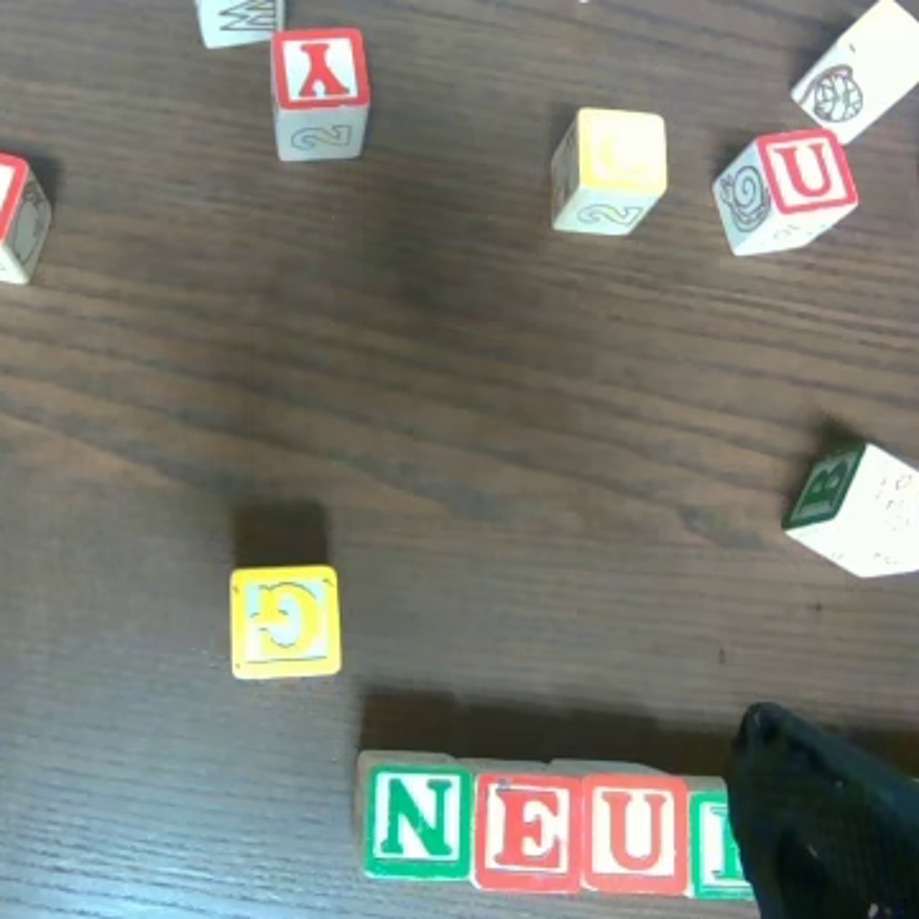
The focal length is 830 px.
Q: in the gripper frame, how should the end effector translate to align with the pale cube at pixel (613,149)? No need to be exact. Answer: Right 4 inches and up 2 inches.
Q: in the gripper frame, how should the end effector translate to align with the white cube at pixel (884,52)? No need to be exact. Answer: Right 8 inches and up 3 inches.
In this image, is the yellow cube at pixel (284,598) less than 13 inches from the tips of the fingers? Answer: Yep.
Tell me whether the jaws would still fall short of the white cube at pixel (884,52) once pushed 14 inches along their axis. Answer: Nope.
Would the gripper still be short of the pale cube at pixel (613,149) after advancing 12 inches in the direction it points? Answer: Nope.
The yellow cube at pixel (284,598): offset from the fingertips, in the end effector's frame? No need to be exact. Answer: Left 1 inch, down 3 inches and forward 5 inches.
